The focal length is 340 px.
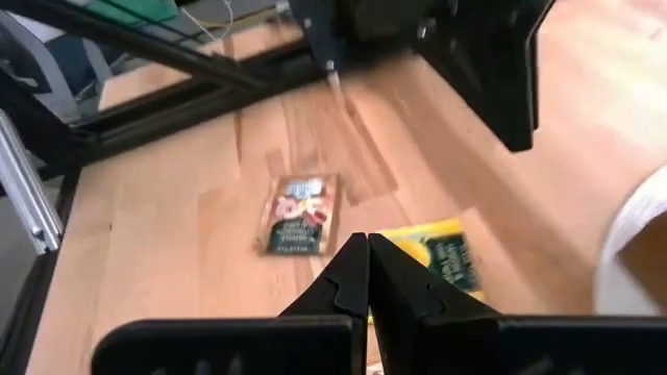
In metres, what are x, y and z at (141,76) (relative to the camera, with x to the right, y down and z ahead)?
(-0.286, -0.162, 0.484)

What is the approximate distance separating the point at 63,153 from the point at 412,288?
43.7 cm

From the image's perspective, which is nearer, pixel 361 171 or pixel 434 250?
pixel 434 250

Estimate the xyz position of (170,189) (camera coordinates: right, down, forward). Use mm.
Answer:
(-169, 1, 337)

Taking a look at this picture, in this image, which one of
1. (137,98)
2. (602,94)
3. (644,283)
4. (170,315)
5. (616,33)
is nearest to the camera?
(644,283)

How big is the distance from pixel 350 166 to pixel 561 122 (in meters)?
0.18

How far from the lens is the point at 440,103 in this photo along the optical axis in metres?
0.33

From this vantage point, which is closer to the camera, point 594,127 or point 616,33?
point 594,127

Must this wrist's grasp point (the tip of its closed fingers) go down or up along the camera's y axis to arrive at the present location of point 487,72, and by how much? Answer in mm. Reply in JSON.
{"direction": "up", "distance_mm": 73}

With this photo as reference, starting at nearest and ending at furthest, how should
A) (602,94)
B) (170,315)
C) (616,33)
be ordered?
(170,315) < (602,94) < (616,33)

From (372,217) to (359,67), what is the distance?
20.6cm

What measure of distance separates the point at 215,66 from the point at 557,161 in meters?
0.33

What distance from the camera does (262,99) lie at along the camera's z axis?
390 millimetres

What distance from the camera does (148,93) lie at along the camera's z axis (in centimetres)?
42.7

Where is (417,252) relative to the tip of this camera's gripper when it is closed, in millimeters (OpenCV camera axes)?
(46, 28, 131)

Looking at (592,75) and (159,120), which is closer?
(592,75)

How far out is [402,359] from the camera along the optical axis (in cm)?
6.7

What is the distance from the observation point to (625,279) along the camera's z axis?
0.671ft

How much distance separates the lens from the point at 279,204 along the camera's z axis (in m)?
0.29

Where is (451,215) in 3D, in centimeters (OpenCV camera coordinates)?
(8.7, 2.0, 25.6)

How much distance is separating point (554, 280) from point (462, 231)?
0.06 meters

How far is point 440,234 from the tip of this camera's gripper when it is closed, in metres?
0.15

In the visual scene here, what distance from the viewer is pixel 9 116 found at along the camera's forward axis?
0.32 metres

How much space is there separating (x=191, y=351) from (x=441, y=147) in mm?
289

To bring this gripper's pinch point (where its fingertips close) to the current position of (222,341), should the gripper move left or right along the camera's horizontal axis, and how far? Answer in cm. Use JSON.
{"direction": "left", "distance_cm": 2.2}

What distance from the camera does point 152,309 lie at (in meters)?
0.26

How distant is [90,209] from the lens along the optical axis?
343 millimetres
